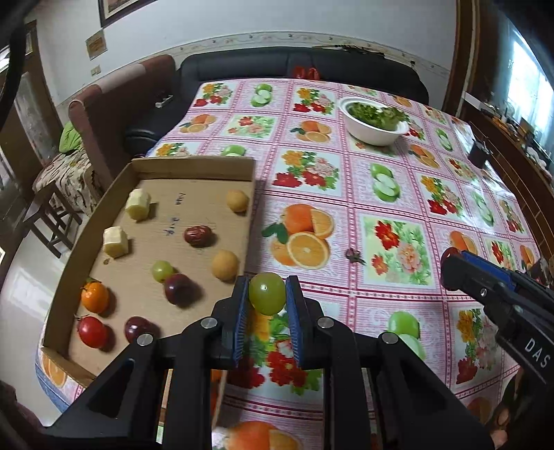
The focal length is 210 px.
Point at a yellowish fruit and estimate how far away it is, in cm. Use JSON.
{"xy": [225, 261], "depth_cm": 19.0}
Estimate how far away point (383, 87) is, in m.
1.056
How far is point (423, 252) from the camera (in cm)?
21.3
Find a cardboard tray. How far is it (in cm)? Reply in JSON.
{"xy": [187, 189], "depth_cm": 28.1}
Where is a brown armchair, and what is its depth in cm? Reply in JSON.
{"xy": [100, 113], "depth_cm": 80.3}
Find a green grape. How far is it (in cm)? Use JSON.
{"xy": [266, 288], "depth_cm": 11.8}
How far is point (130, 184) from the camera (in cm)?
28.1
